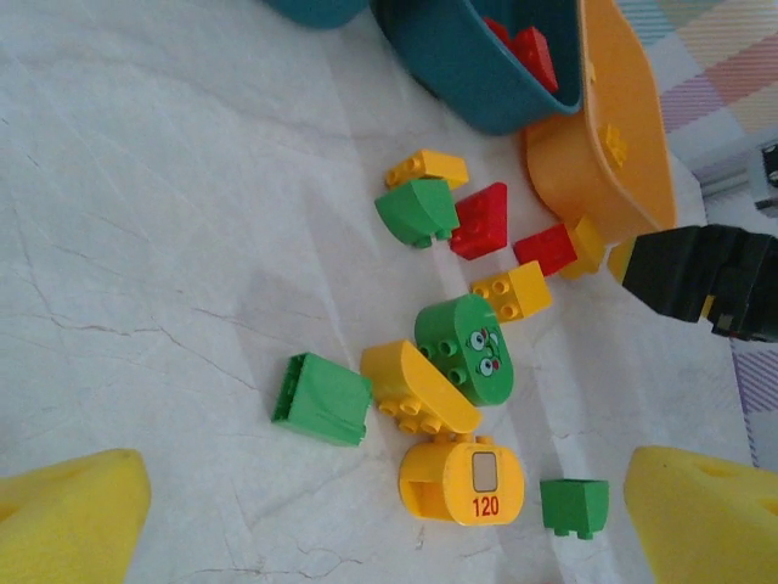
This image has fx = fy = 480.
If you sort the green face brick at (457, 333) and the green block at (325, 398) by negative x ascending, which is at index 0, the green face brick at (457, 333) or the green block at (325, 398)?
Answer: the green face brick
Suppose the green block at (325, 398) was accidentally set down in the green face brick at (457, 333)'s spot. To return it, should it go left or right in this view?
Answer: left
